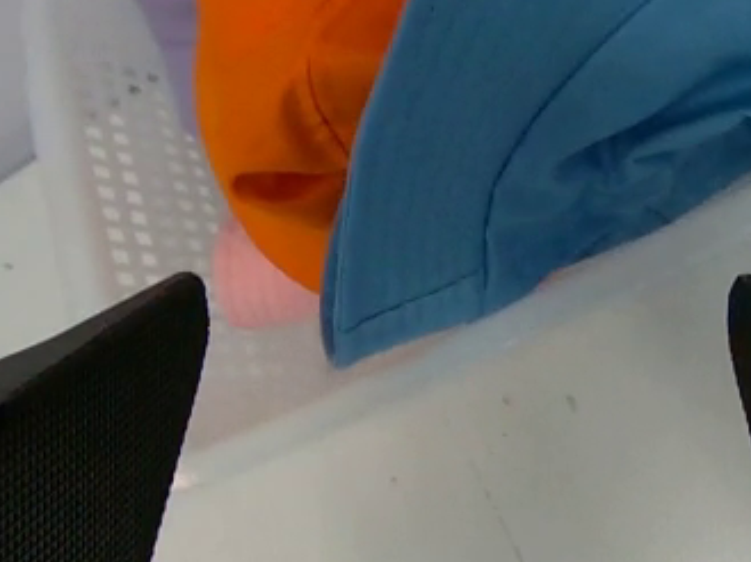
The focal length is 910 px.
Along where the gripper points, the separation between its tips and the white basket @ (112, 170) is 6.8 in.
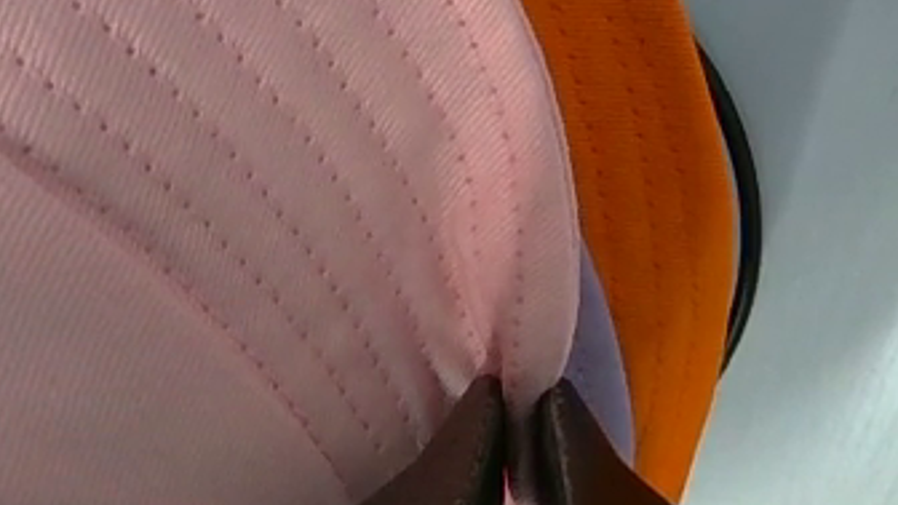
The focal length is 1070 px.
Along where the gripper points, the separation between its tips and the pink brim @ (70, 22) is 0.9 in.
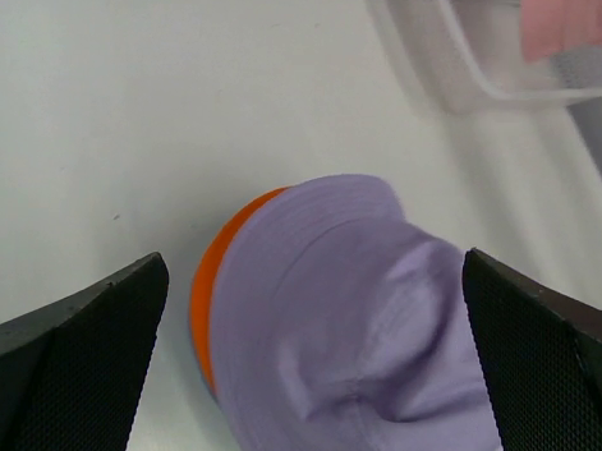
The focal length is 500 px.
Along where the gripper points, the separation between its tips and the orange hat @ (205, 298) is 3.8 in.
